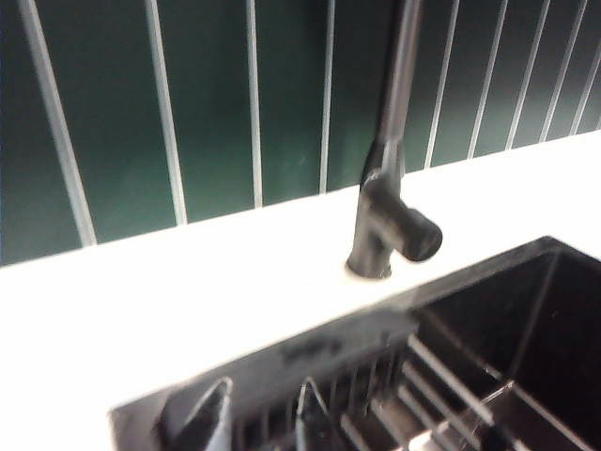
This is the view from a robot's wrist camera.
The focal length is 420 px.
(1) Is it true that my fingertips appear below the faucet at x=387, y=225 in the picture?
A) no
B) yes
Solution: B) yes
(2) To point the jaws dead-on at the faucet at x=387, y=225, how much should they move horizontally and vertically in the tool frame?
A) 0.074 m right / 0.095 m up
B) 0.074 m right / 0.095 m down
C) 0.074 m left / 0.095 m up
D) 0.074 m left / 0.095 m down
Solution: B) 0.074 m right / 0.095 m down
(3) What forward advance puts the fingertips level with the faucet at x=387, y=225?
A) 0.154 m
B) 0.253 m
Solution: B) 0.253 m
